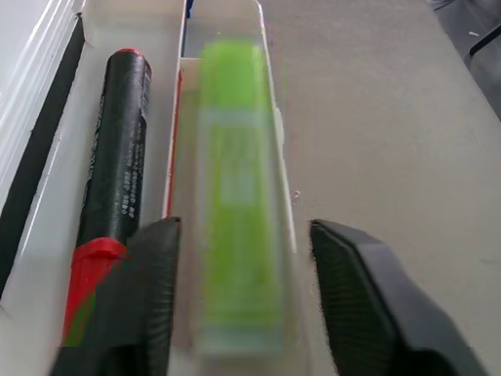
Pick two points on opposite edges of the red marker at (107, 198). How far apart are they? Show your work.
Physical span: about 1.7 cm
Edges: (84, 194), (140, 204)
Apparent span = sqrt((140 - 84)^2 + (204 - 194)^2) = 57 px
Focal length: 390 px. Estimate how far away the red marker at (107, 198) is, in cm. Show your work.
Distance from the camera = focal length * physical span / apparent span = 390 * 1.7 / 57 = 11.6 cm
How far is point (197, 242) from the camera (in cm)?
11.8
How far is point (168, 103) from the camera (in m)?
0.16
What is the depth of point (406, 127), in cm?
16.6
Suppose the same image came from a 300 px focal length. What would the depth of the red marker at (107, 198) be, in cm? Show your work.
Distance from the camera = focal length * physical span / apparent span = 300 * 1.7 / 57 = 8.9 cm
